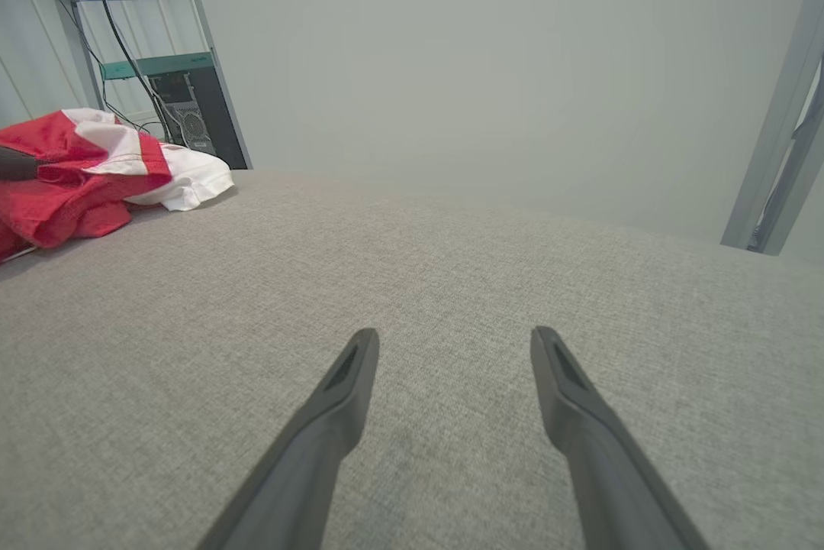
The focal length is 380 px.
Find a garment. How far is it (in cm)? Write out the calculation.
Location: (111, 169)
Edges: (61, 111), (99, 236)
Size in pixels = √((99 - 61)² + (236 - 111)²) = 131 px
Actual size ≈ 9.4 cm
Depth = focal length × actual size / size in pixels = 380 × 9.4 / 131 = 27.3 cm
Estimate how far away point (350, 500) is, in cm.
10.0
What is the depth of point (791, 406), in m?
0.116
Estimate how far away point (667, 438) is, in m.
0.109
